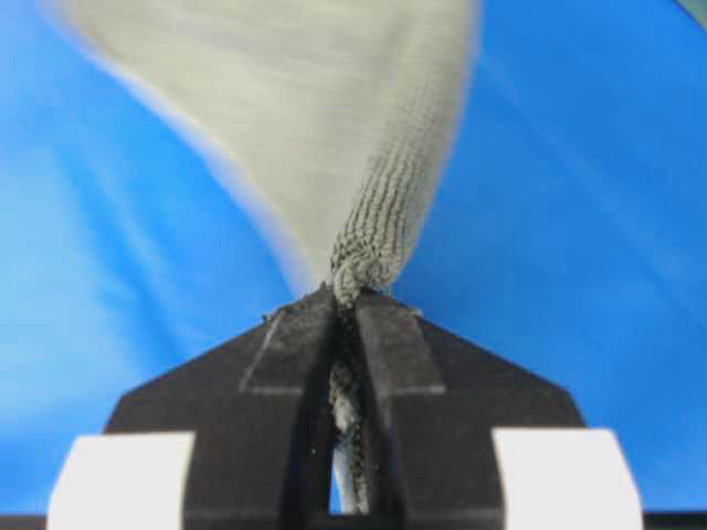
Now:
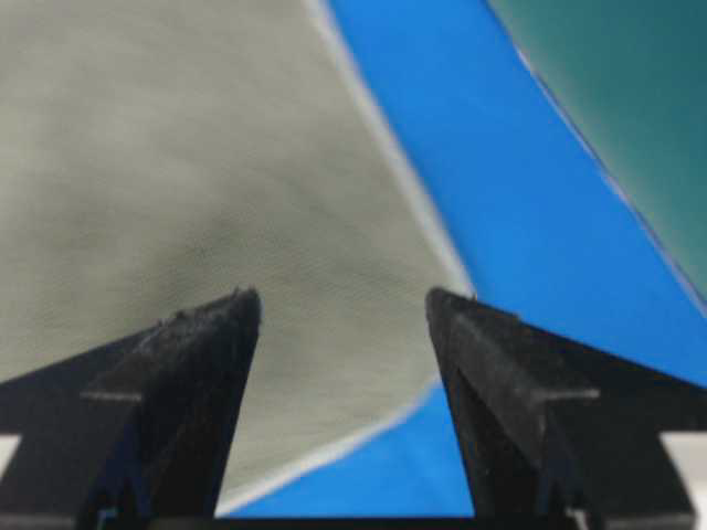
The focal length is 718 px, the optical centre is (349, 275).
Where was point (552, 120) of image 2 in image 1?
out of view
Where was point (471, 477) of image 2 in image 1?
on the gripper
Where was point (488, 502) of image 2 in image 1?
on the gripper
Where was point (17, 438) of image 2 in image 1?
on the gripper
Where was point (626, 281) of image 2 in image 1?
out of view
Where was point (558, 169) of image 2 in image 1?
out of view
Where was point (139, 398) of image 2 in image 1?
on the gripper
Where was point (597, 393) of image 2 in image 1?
on the gripper
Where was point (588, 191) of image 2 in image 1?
out of view
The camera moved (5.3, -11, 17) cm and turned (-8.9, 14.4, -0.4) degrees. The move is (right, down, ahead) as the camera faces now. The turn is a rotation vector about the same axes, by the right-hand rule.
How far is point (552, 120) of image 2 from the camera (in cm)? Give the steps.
Match in image 1: out of view, so can't triangulate
Depth by eye ≈ 32.3 cm
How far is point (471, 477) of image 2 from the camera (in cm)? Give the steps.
Match in image 1: it moves with the camera, so can't triangulate
Depth by eye ≈ 12.4 cm
